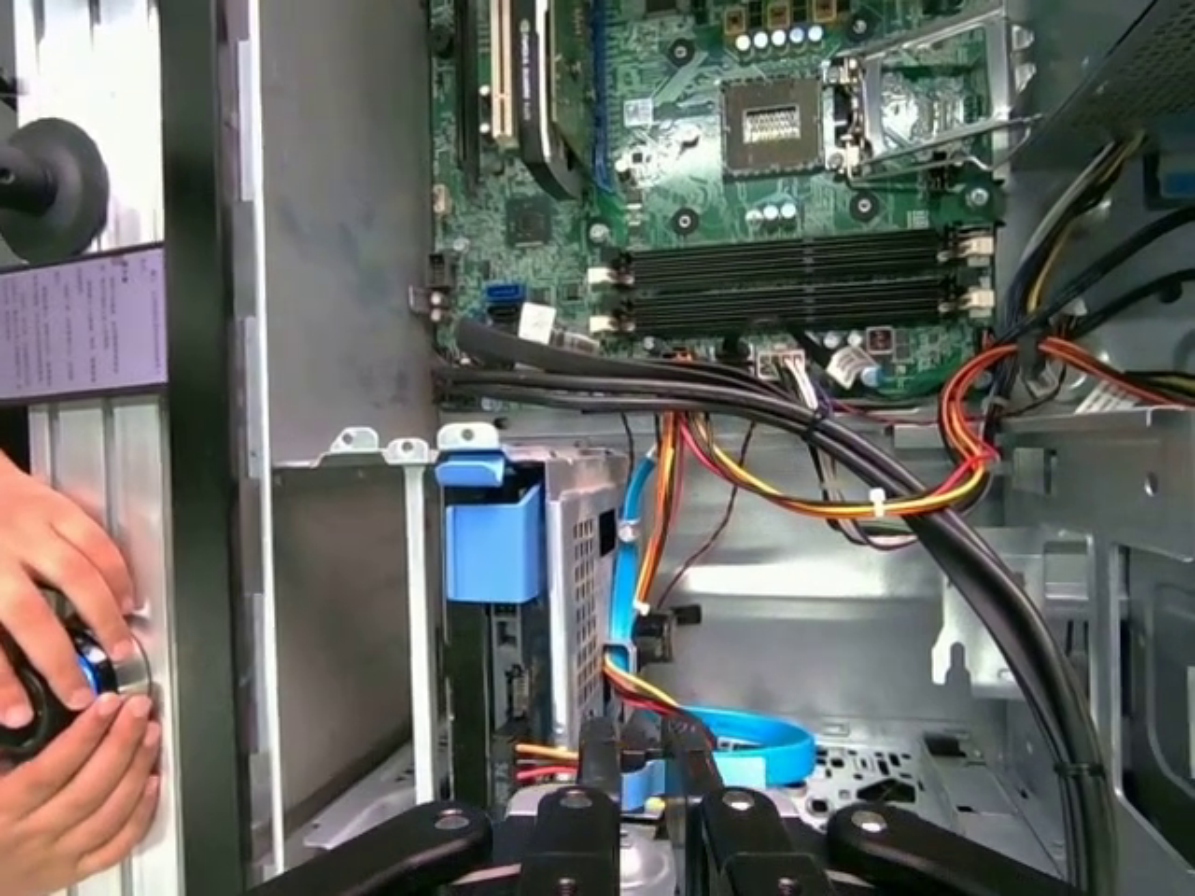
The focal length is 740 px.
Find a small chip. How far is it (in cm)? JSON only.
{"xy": [529, 215], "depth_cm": 33.7}
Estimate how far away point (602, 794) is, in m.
0.11
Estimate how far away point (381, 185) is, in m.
0.31
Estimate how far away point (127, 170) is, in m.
0.41
